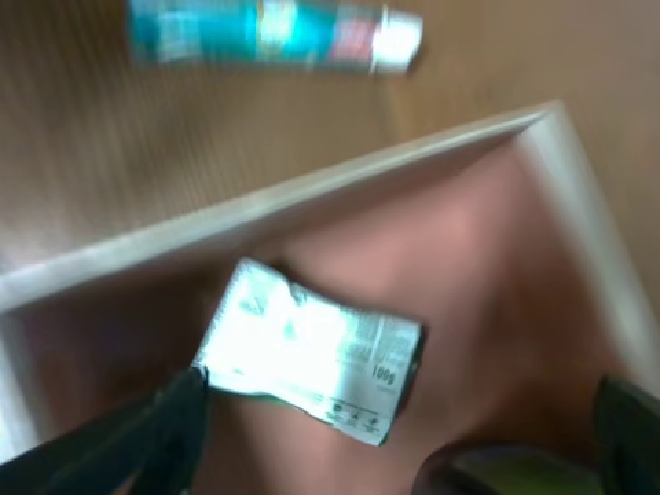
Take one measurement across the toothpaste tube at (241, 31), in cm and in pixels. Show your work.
Physical size: about 14.4 cm
Edges: (131, 26), (419, 40)
Apparent size = sqrt((419 - 131)^2 + (40 - 26)^2) = 288 px
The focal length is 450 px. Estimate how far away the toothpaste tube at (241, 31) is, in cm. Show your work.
Depth = focal length * physical size / apparent size = 450 * 14.4 / 288 = 22.5 cm
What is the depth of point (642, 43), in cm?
32.6
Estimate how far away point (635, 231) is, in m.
0.295
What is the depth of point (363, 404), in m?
0.198
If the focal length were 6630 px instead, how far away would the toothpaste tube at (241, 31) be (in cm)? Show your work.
Depth = focal length * physical size / apparent size = 6630 * 14.4 / 288 = 331.5 cm
